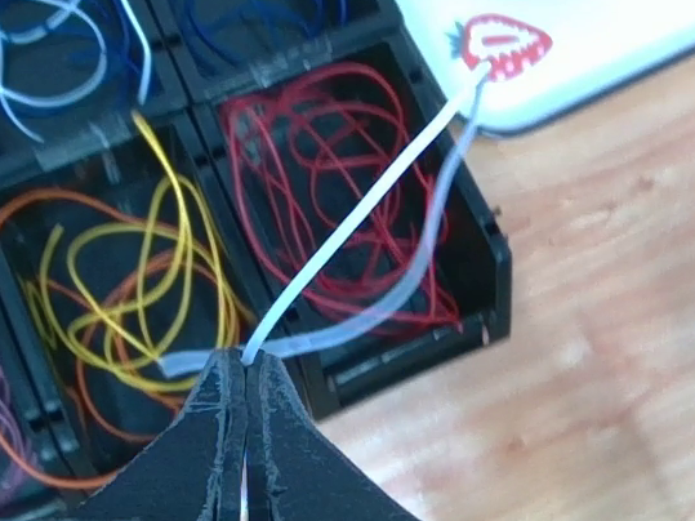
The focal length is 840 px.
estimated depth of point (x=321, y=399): 0.435 metres.
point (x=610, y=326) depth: 0.522 metres.
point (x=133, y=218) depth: 0.474 metres.
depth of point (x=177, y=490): 0.082 metres.
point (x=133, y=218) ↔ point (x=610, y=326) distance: 0.291 metres.
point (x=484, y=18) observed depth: 0.541 metres.
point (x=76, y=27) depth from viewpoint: 0.493 metres.
